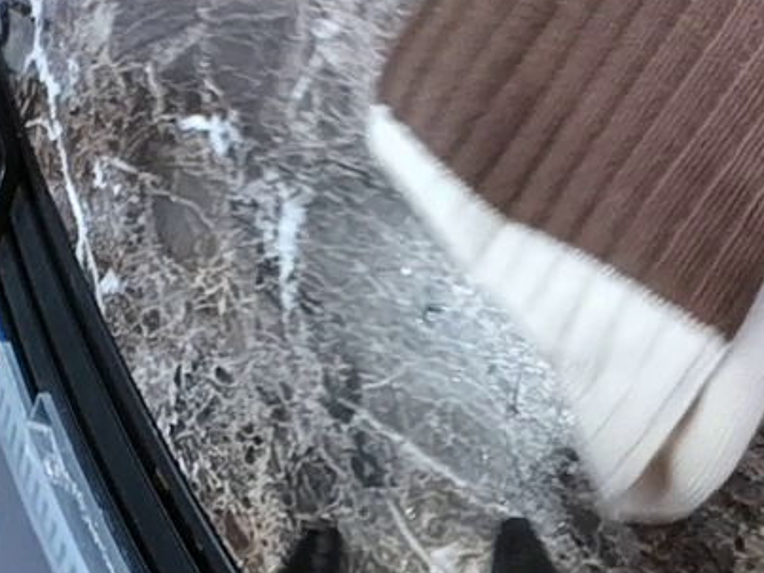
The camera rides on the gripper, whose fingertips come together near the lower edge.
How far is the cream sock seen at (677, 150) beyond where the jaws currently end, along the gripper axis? Approx. 4.4 cm.
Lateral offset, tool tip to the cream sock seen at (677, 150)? 4.0 cm to the right.
